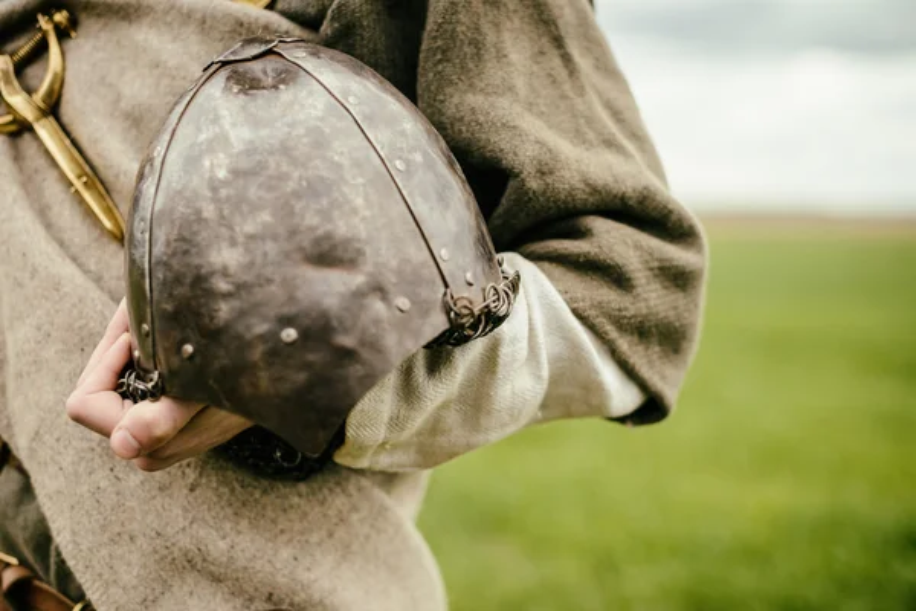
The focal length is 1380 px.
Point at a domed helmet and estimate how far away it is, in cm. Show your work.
Pixel: (298, 243)
Edges: (243, 414), (356, 63)
Span in the image = √((356 − 243)² + (414 − 63)²) = 369 px
Actual span ≈ 23.0 cm
Distance = focal length × actual span / span in the image = 1380 × 23.0 / 369 = 86.0 cm
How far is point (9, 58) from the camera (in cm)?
110.9
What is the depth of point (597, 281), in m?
1.040
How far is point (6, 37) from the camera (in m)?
1.148
